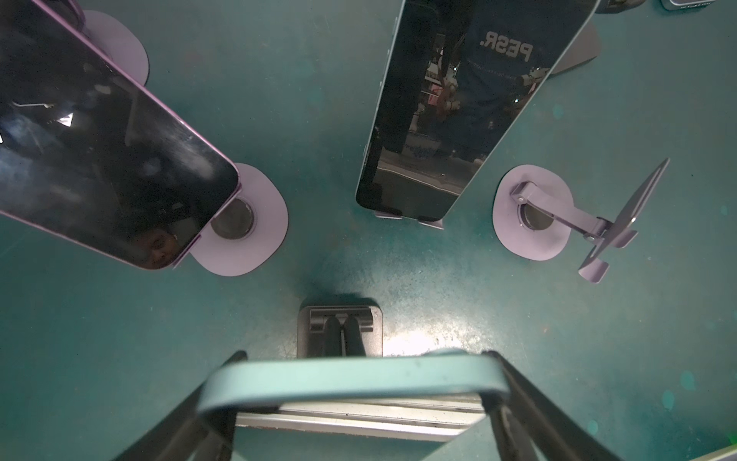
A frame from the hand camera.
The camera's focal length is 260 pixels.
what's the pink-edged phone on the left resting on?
It's resting on a light purple stand with a rounded base.
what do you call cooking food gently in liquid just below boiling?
simmering
please estimate depth for the spot at column 379, row 335
21.7 cm
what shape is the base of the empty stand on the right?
rounded, roughly oval
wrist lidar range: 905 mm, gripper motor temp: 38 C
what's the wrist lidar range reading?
The wrist lidar range reads 905 mm.
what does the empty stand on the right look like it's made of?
It looks like painted metal.
